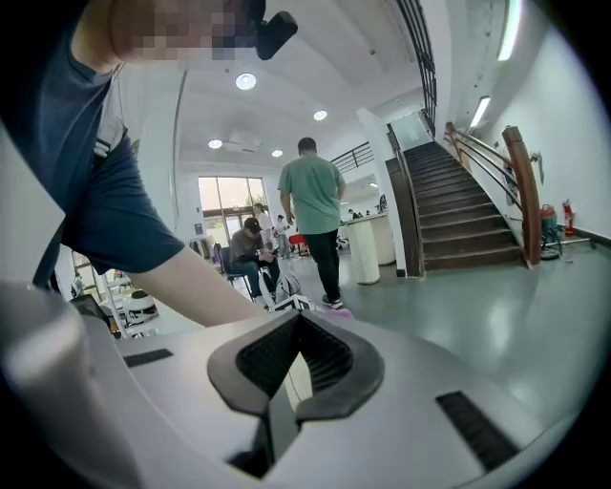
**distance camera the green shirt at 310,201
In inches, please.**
49.5in

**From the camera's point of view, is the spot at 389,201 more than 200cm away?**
no

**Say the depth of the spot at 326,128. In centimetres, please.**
532.4cm

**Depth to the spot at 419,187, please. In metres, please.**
2.264m

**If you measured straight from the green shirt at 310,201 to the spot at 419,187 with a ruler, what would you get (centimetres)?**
251.5cm

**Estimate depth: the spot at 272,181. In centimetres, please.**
763.0cm

